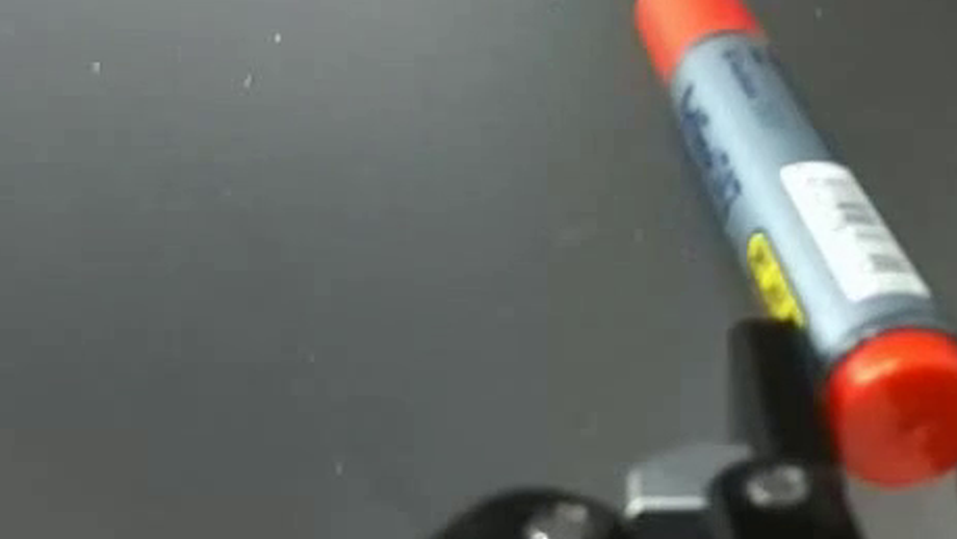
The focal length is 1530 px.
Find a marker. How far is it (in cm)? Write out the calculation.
Location: (822, 252)
Edges: (739, 255), (862, 189)
Apparent span = √((862 - 739)² + (255 - 189)²) = 140 px
Actual span ≈ 1.7 cm
Distance = focal length · actual span / apparent span = 1530 · 1.7 / 140 = 18.6 cm
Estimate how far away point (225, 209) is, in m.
0.323
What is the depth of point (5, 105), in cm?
32.3
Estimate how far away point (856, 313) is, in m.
0.166
